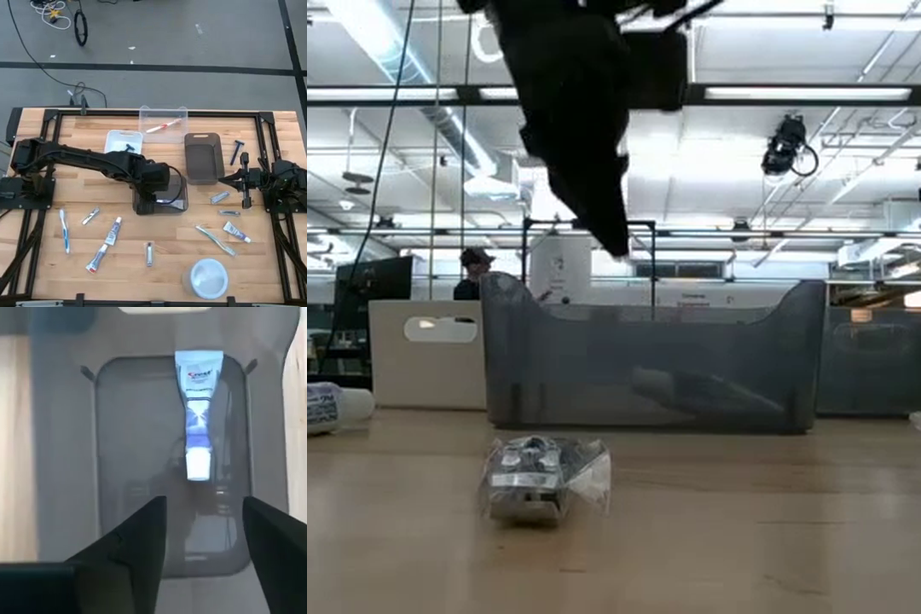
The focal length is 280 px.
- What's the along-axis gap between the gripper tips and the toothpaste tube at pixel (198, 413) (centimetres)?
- about 9.0 cm
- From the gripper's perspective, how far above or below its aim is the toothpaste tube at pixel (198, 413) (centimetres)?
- up 2.3 cm
